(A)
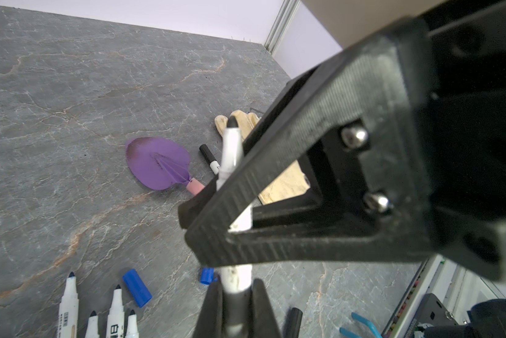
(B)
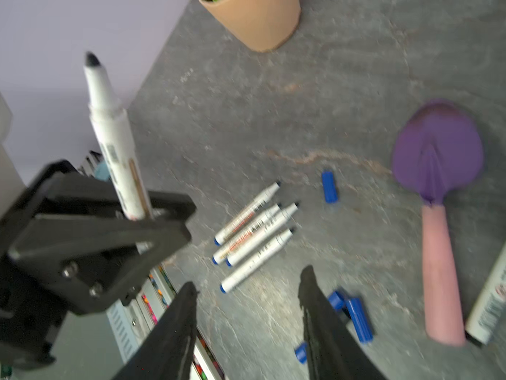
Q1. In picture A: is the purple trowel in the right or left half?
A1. left

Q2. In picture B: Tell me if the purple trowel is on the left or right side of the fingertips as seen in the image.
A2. right

